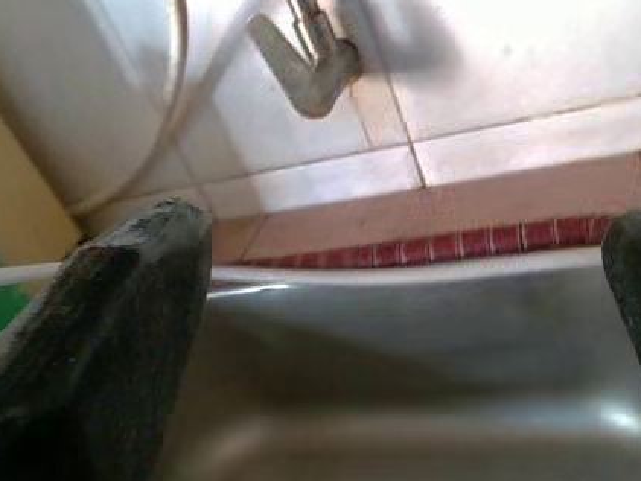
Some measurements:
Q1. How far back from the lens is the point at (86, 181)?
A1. 55.4 centimetres

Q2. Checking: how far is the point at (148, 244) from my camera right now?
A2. 8.0 centimetres

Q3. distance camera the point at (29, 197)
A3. 51.2 centimetres

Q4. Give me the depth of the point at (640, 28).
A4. 33.2 centimetres

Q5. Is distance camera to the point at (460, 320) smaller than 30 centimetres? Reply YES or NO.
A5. NO

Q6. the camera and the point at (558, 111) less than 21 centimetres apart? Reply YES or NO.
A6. NO

